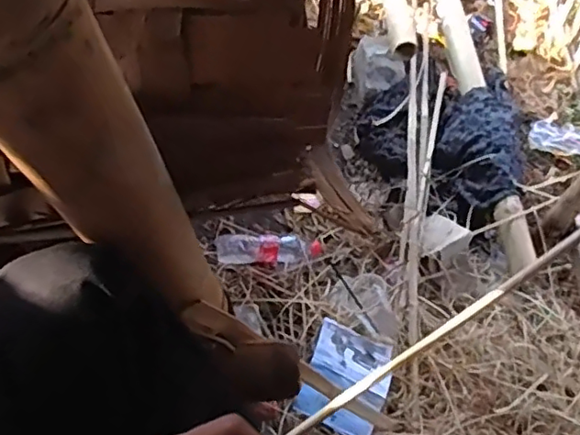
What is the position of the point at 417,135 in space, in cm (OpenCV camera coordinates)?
(30.5, -19.7, 140.2)

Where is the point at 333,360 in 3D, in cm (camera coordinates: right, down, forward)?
(8.1, 26.4, 108.7)

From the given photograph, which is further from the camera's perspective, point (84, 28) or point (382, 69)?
point (382, 69)

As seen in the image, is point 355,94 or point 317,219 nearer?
point 317,219

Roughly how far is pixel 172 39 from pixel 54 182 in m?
0.18

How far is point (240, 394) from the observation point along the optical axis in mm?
601

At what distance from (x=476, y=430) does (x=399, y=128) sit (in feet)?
2.25

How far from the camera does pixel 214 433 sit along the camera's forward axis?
324 mm

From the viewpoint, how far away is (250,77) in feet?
1.58

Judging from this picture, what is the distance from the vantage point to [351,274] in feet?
4.20

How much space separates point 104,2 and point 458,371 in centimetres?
94.9

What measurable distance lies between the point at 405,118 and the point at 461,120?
12.9 centimetres

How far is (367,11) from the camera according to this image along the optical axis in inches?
64.04

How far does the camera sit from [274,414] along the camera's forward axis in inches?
40.68

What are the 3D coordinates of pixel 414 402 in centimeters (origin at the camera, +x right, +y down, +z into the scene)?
(23.3, 34.6, 110.3)

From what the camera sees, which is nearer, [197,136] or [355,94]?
[197,136]

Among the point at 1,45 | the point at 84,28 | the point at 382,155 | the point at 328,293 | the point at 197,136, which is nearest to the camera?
the point at 1,45

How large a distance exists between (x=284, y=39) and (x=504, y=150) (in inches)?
37.31

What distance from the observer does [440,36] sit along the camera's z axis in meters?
1.59

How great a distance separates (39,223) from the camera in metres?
0.56

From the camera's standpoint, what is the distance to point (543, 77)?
1.54 m

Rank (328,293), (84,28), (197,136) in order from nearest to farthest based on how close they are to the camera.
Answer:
(84,28) → (197,136) → (328,293)

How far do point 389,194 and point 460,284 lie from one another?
26.4 centimetres
